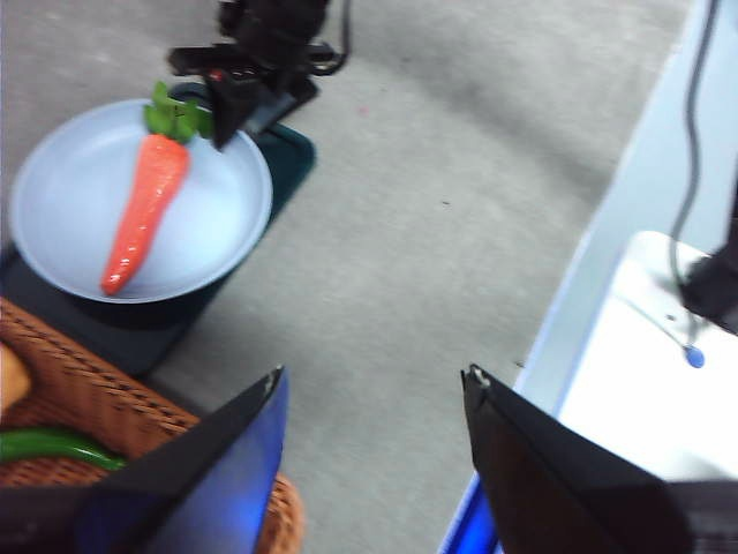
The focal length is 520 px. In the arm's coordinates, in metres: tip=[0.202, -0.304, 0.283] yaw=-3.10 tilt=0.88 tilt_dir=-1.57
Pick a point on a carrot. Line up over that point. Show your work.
Carrot: at (144, 212)
Going straight down, the gripper lands at: (361, 510)
Offset right in the picture ≈ -0.177 m
Offset up in the picture ≈ 0.218 m
Picture right, in the arm's axes = (cos(yaw), sin(yaw)) = (cos(-3.10), sin(-3.10)) = (-0.999, -0.042)
Picture up, in the arm's axes = (-sin(yaw), cos(yaw)) = (0.042, -0.999)
Move = offset right · picture right + offset up · picture up = -0.177 · (-0.999, -0.042) + 0.218 · (0.042, -0.999) = (0.186, -0.210) m
Goal = tip + move = (0.202, -0.304) + (0.186, -0.210) = (0.388, -0.514) m
Length of the move = √(0.186² + (-0.210)²) = 0.281 m
Lined up to begin with (within 0.02 m)? 0.281 ≥ 0.02, so no
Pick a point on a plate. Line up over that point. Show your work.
Plate: at (69, 173)
Going straight down, the gripper lands at: (361, 510)
Offset right in the picture ≈ -0.257 m
Offset up in the picture ≈ 0.269 m
Picture right, in the arm's axes = (cos(yaw), sin(yaw)) = (cos(-3.10), sin(-3.10)) = (-0.999, -0.042)
Picture up, in the arm's axes = (-sin(yaw), cos(yaw)) = (0.042, -0.999)
Move = offset right · picture right + offset up · picture up = -0.257 · (-0.999, -0.042) + 0.269 · (0.042, -0.999) = (0.268, -0.258) m
Goal = tip + move = (0.202, -0.304) + (0.268, -0.258) = (0.470, -0.562) m
Length of the move = √(0.268² + (-0.258)²) = 0.372 m
Lined up to begin with (within 0.02 m)? 0.372 ≥ 0.02, so no
